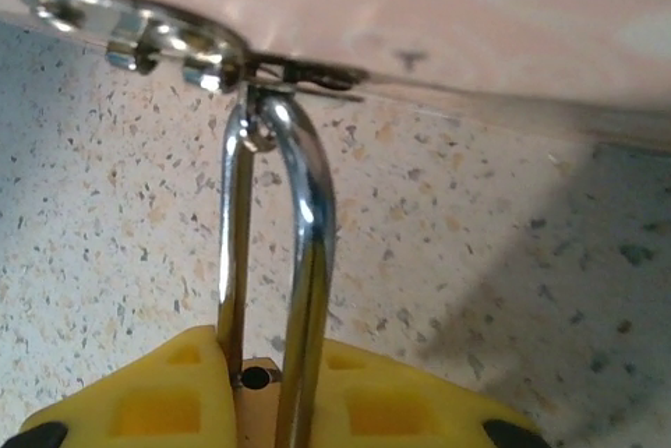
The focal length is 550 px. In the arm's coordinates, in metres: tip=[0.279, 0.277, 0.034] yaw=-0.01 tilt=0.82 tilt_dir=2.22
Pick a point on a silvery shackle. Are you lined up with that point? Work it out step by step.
Silvery shackle: pixel (300, 168)
Where the gripper would land if it went straight down: (273, 363)
Gap right in the picture ≈ 0.023 m
Gap up in the picture ≈ 0.028 m
Picture right, in the arm's axes = (cos(yaw), sin(yaw)) = (cos(-0.01), sin(-0.01)) = (1.000, -0.010)
Picture up, in the arm's axes = (-sin(yaw), cos(yaw)) = (0.010, 1.000)
Move = gap right · picture right + gap up · picture up = 0.023 · (1.000, -0.010) + 0.028 · (0.010, 1.000) = (0.023, 0.028) m
Goal = tip + move = (0.279, 0.277) + (0.023, 0.028) = (0.302, 0.305) m
Length of the move = √(0.023² + 0.028²) = 0.036 m
Lined up (within 0.02 m)? 0.036 ≥ 0.02, so no
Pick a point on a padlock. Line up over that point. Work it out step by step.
Padlock: pixel (308, 224)
Where the gripper would land if it went straight down: (273, 363)
Gap right in the picture ≈ 0.024 m
Gap up in the picture ≈ 0.022 m
Picture right, in the arm's axes = (cos(yaw), sin(yaw)) = (cos(-0.01), sin(-0.01)) = (1.000, -0.010)
Picture up, in the arm's axes = (-sin(yaw), cos(yaw)) = (0.010, 1.000)
Move = gap right · picture right + gap up · picture up = 0.024 · (1.000, -0.010) + 0.022 · (0.010, 1.000) = (0.024, 0.022) m
Goal = tip + move = (0.279, 0.277) + (0.024, 0.022) = (0.303, 0.299) m
Length of the move = √(0.024² + 0.022²) = 0.033 m
Already lined up (within 0.02 m)? 0.033 ≥ 0.02, so no
